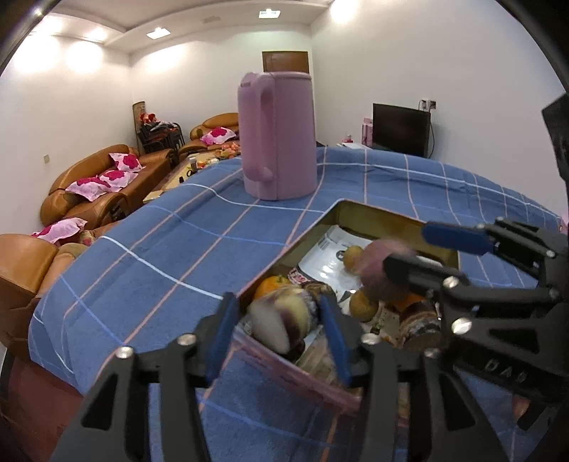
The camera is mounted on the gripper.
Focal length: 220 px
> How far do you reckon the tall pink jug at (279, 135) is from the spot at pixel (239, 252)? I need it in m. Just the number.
0.187
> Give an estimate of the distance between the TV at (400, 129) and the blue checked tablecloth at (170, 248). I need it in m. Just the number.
1.921
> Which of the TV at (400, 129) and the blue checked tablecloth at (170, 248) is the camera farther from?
TV
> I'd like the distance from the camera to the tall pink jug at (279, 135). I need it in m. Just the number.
0.300
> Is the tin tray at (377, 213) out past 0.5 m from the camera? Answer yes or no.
No.
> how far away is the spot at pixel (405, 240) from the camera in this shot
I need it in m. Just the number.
0.226
